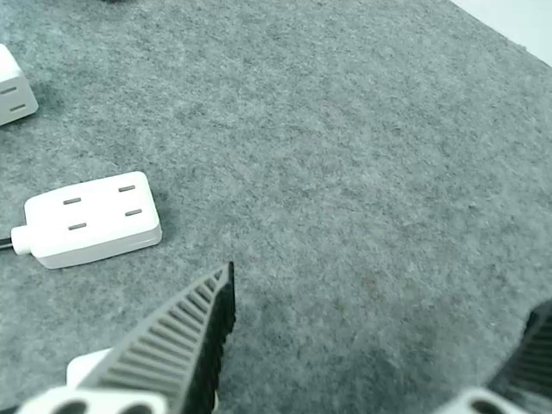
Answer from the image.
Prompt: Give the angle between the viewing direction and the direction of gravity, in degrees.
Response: 33

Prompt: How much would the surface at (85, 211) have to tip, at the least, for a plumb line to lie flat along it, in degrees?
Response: 86

